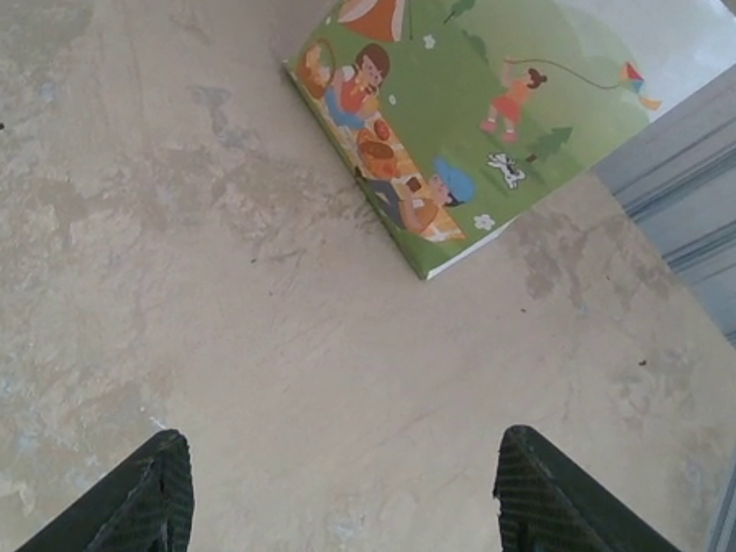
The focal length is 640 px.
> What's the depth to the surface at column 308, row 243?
44.6 centimeters
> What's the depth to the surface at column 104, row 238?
36.4 centimeters
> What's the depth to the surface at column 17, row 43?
38.4 centimeters
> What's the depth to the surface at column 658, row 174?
73.1 centimeters
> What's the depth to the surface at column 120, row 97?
41.0 centimeters
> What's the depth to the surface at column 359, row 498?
38.7 centimeters
